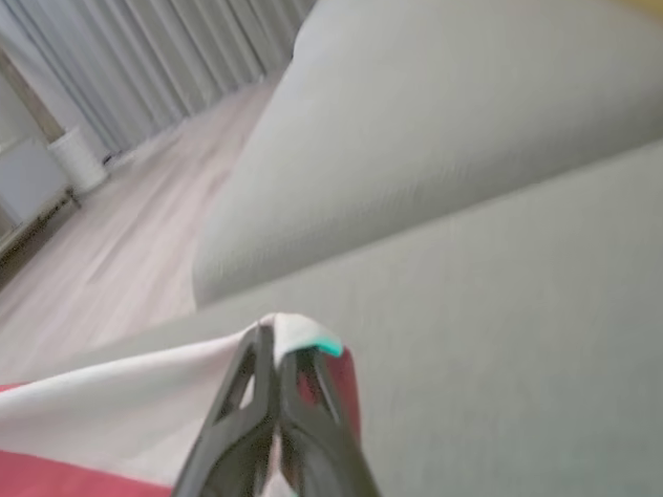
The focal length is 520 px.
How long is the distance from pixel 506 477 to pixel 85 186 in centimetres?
348.2

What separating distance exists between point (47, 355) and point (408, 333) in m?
1.491

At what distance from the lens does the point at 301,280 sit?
40.6 cm

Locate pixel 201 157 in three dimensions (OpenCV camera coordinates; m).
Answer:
(-0.644, -0.450, 2.567)

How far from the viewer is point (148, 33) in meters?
3.514

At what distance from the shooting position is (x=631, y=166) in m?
0.349

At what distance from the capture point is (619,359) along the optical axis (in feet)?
0.683

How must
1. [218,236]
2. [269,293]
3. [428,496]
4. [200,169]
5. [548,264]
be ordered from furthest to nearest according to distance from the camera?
[200,169] > [218,236] > [269,293] > [548,264] > [428,496]

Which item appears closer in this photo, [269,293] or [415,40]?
[269,293]

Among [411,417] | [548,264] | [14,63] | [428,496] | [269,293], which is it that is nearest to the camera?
[428,496]

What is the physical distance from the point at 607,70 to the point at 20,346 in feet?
5.858

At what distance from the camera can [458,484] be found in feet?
0.604

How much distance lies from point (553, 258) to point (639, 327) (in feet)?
0.232

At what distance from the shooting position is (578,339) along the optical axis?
0.740 ft

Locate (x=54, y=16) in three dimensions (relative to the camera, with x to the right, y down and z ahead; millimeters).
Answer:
(-1893, -1593, 3480)

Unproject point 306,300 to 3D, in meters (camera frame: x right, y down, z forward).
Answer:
(-0.018, 0.037, 0.362)

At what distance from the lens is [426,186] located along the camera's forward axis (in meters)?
0.505

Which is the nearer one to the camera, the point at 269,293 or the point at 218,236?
the point at 269,293

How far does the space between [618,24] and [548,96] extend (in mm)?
152

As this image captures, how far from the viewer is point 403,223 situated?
511 millimetres

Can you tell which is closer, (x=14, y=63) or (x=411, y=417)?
(x=411, y=417)

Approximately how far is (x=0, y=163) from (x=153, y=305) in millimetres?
1753

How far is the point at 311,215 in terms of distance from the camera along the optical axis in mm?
544
